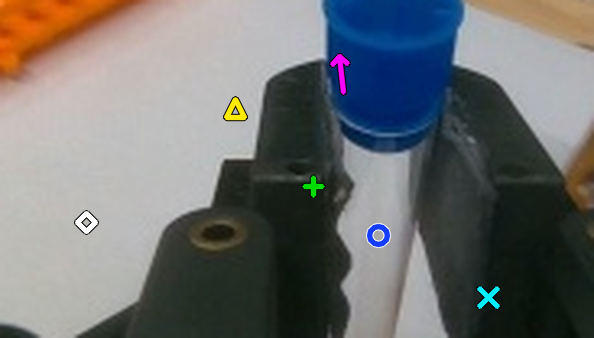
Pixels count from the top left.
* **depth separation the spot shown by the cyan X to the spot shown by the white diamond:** 25.1 cm
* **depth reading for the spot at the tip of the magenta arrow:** 7.6 cm
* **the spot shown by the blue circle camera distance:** 9.1 cm
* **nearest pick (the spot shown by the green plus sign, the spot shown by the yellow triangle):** the spot shown by the green plus sign
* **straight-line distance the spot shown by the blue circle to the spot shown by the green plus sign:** 2.0 cm
